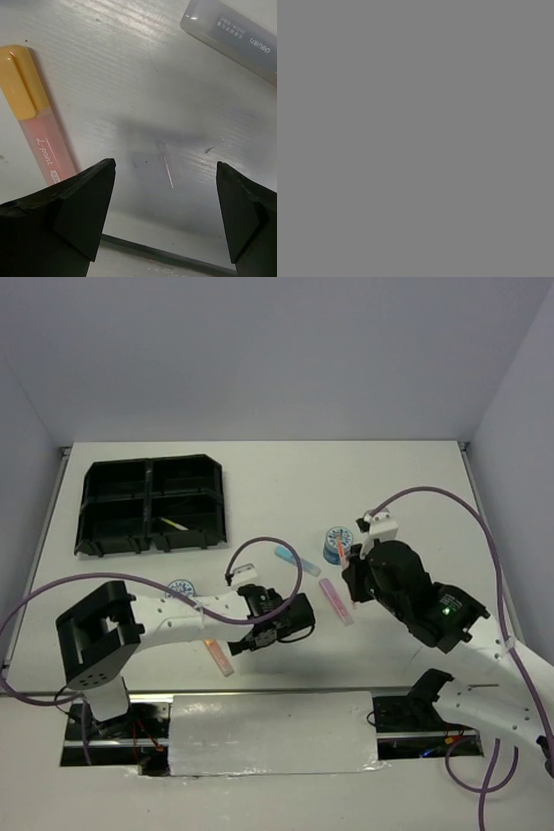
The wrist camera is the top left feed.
The yellow-capped marker at (31, 115) sideways from the fingers: how far in millimeters? A rough figure will do. Answer: Left by 87 millimeters.
How far to go forward till I'm level with the yellow-capped marker at (31, 115) in millimeters? A rough figure will do. Answer: Roughly 24 millimeters.
I need the approach-axis distance from the fingertips to the orange-capped marker at (265, 55). In millimeters, please. A rough figure will do. Answer: Roughly 47 millimeters.
